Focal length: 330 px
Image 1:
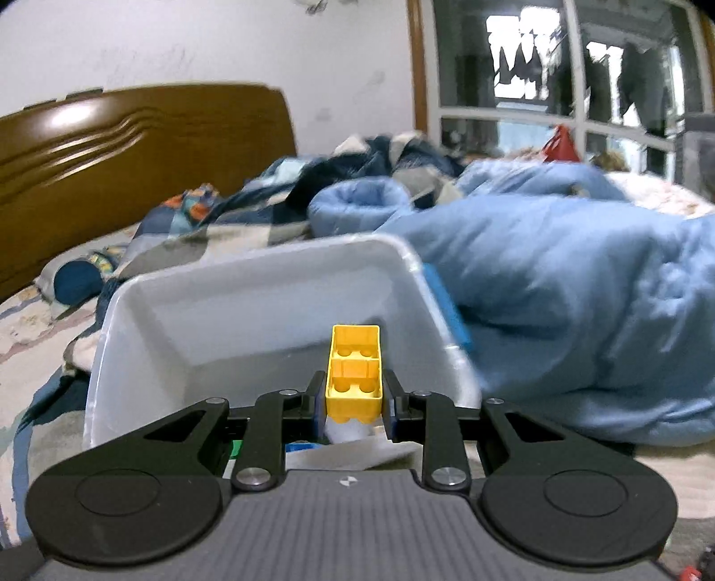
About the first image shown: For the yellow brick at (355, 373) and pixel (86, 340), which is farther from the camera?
pixel (86, 340)
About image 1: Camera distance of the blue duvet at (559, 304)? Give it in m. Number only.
0.225
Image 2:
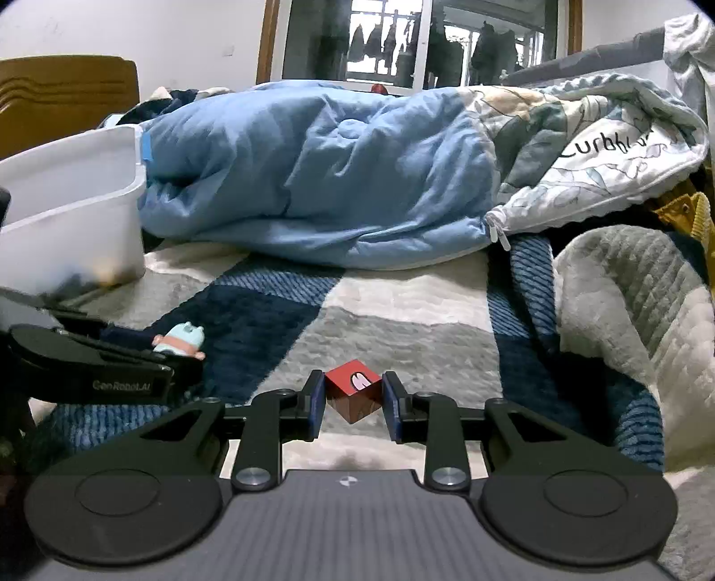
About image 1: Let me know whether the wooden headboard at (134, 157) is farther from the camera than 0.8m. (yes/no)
yes
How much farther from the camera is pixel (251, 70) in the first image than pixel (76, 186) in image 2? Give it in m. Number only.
1.097
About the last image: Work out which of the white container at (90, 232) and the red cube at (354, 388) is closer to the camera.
red cube
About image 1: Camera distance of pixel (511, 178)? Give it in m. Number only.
0.373
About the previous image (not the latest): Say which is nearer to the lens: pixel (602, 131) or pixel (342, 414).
pixel (342, 414)
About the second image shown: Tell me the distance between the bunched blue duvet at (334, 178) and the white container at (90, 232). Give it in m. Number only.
0.277
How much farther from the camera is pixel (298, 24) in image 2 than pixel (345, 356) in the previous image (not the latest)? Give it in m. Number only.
1.751
